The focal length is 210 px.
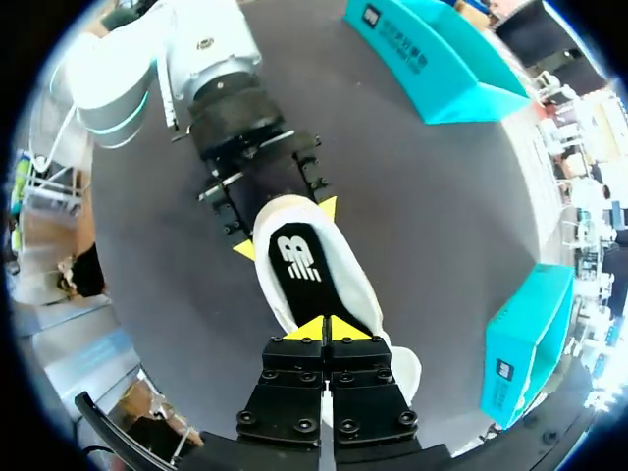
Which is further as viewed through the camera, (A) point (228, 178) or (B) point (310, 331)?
(A) point (228, 178)

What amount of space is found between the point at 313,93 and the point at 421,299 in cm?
35.9

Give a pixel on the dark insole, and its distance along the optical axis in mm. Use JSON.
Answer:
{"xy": [299, 257], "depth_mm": 215}

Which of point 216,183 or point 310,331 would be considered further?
point 216,183

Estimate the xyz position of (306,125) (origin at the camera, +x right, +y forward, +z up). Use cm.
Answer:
(-3.0, 25.9, 16.5)

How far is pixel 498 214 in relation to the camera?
12.57 inches

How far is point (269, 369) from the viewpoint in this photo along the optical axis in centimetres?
7.1

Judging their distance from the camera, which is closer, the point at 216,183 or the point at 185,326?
the point at 216,183

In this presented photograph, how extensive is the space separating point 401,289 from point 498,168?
368mm

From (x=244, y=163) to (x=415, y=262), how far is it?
10.06 inches

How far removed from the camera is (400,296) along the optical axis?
0.915 feet

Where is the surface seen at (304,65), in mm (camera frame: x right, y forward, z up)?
(-40, 258, 303)

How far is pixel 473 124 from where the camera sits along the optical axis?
0.315 meters

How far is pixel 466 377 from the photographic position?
1.013ft

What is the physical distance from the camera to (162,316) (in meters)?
0.223

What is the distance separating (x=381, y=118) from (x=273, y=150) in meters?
0.205

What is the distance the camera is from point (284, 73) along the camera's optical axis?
0.252 m

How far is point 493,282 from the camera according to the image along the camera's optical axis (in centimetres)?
31.4
